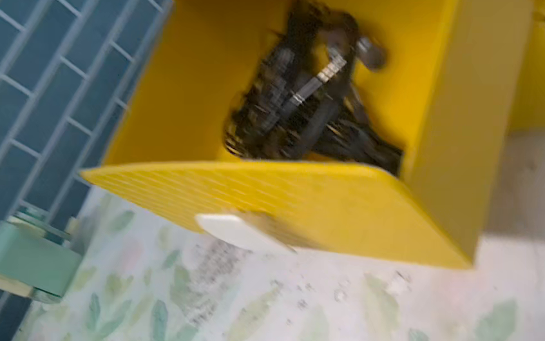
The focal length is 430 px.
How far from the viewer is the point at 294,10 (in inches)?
10.18

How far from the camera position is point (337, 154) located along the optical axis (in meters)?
0.197

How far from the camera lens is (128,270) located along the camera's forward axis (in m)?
0.472

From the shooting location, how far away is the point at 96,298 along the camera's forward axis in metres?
0.488

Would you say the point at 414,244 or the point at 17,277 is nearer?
the point at 414,244

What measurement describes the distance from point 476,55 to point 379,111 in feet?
0.235

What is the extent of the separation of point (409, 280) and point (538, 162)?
0.094 m

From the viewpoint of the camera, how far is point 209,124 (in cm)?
28.1

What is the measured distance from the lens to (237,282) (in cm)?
34.4

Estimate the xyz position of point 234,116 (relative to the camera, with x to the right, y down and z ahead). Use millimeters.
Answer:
(-18, -25, 250)

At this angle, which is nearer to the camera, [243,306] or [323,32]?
[323,32]

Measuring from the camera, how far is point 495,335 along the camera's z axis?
0.190m

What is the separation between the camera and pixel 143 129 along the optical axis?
25.8 cm

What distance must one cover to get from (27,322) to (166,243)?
26.3 centimetres

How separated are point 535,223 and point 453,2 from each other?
0.442 feet

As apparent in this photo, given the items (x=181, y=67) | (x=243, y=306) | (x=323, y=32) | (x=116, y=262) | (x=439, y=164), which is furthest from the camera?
(x=116, y=262)

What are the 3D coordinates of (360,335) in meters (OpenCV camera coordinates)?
(0.052, 0.092, 0.244)

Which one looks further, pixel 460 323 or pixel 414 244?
pixel 460 323

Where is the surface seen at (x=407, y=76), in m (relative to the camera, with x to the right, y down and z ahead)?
(0.064, -0.040, 0.205)

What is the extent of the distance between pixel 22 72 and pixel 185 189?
0.585m

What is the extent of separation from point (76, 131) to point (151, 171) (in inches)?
22.96

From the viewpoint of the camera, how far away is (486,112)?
0.141 m

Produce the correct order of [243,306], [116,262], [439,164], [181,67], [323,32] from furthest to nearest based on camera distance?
[116,262], [243,306], [181,67], [323,32], [439,164]
